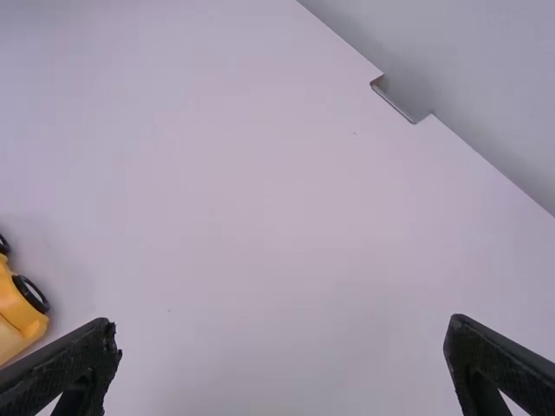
Query: Compute the lateral displacement of the yellow car seen at x=23, y=305 from the center of the fingertips.
Result: left: 14.2 cm
Query: So how far away from us is the yellow car seen at x=23, y=305 in this picture?
Result: around 18.6 cm
